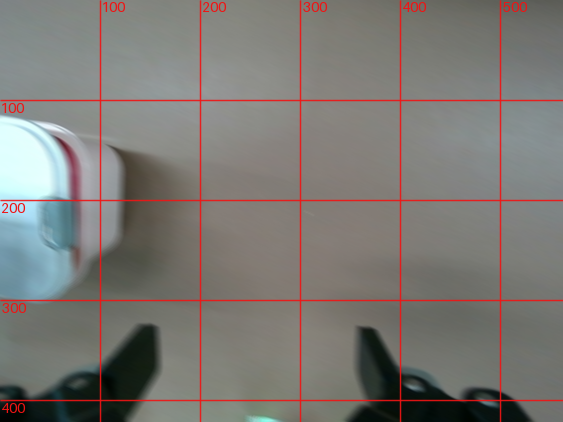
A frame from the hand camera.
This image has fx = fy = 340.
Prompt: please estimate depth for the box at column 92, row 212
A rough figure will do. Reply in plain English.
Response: Around 48 cm.

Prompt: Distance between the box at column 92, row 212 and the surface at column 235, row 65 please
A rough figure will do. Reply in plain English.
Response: Around 32 cm, point to point.

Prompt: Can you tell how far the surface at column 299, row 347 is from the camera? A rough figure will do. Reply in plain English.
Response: 63 cm.

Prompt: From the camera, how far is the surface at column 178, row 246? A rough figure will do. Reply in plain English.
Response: 62 cm or so.

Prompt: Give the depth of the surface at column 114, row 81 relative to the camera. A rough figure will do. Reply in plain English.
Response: Somewhere near 58 cm.

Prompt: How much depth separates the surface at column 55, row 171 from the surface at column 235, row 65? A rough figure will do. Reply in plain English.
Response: Close to 11 cm.

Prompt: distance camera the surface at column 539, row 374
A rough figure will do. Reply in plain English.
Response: Approximately 60 cm.

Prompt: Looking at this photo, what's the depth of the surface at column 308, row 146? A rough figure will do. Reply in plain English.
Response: About 57 cm.

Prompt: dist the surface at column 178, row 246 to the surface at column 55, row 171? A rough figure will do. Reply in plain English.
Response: Around 23 cm.

